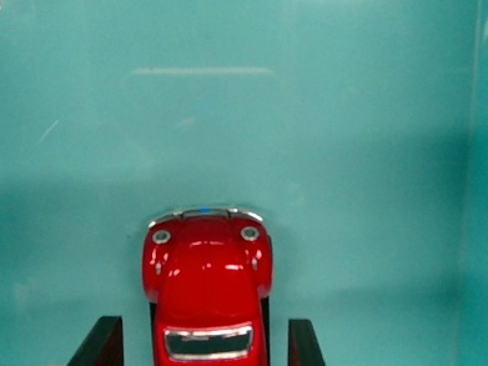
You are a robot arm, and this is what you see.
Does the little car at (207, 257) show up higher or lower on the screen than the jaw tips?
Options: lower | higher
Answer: higher
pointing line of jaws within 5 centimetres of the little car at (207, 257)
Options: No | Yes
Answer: Yes
